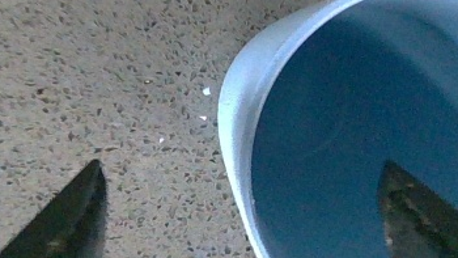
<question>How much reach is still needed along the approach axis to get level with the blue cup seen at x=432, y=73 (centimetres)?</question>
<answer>Around 5.0 centimetres forward.</answer>
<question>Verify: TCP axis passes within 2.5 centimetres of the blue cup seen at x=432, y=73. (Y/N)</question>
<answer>N</answer>
